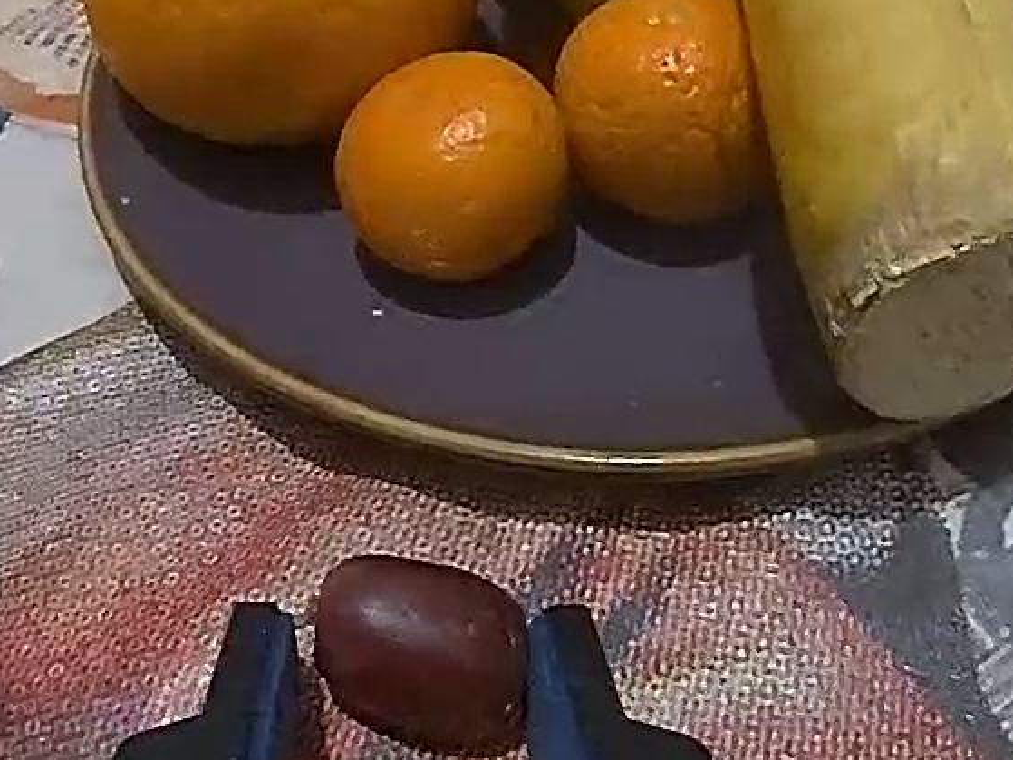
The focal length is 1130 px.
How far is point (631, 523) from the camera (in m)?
0.135
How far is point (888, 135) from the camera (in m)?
0.105
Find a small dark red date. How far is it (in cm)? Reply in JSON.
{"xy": [415, 646], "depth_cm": 11.8}
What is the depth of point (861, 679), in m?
0.117
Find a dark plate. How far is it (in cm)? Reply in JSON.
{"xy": [647, 352], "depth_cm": 14.9}
